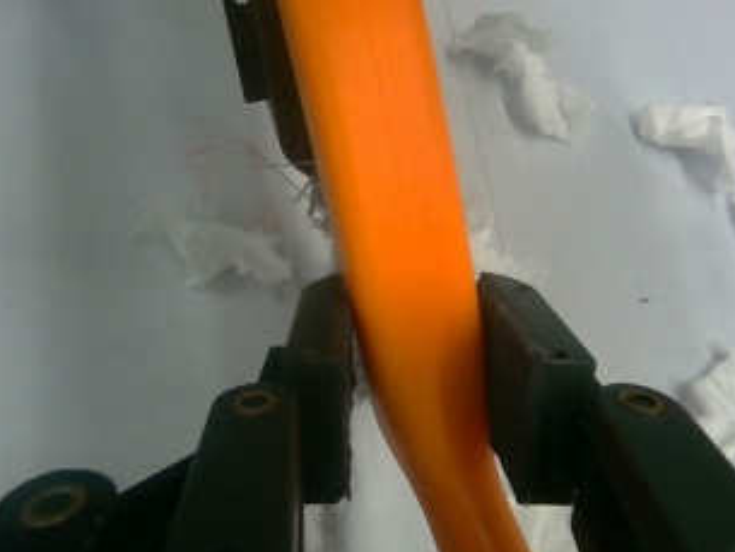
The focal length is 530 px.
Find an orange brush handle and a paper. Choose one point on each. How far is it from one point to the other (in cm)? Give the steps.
Orange brush handle: pixel (360, 47), depth ≈ 8.0 cm
Paper: pixel (675, 126), depth ≈ 22.2 cm
Difference across the image ≈ 13.7 cm
Depth difference = 22.2 - 8.0 = 14.2 cm
Distance = √(difference across the image² + depth difference²) = √(13.7² + 14.2²) = 19.7 cm
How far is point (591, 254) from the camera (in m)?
0.21
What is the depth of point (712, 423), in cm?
19.3
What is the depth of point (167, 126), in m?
0.21
